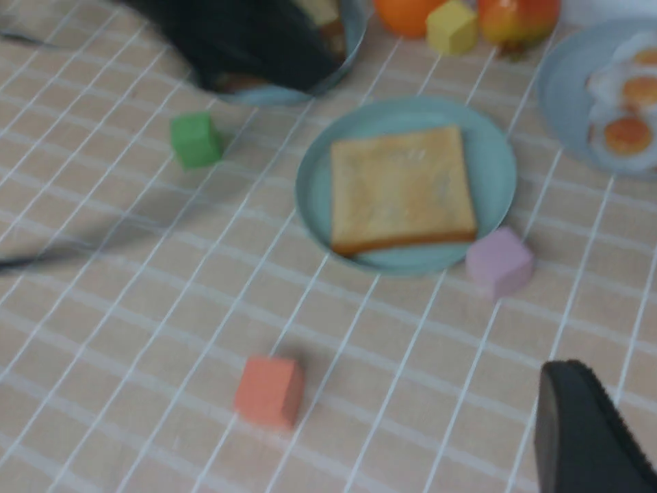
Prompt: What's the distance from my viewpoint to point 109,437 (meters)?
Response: 0.463 m.

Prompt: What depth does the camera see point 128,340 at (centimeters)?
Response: Looks like 50.6 cm.

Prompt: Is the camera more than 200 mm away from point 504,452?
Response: yes

